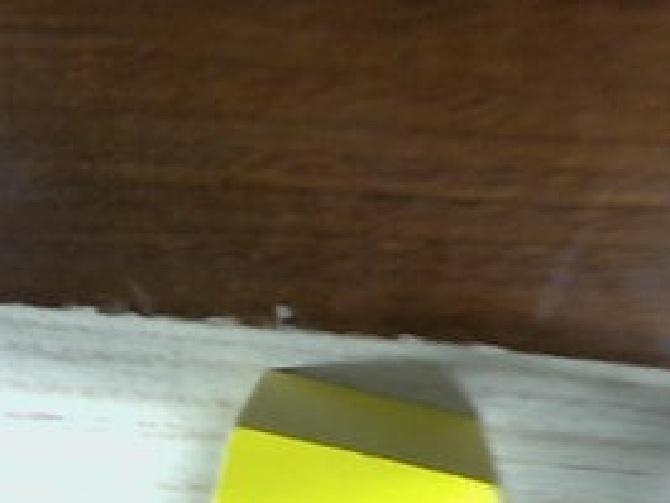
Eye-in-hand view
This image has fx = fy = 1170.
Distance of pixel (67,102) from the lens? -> Roughly 0.164 metres from the viewpoint.
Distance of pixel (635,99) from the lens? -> Roughly 0.159 metres from the viewpoint.
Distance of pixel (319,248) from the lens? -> Roughly 0.163 metres from the viewpoint.
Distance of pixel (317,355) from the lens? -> Roughly 0.243 metres from the viewpoint.
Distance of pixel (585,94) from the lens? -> Roughly 0.160 metres from the viewpoint.
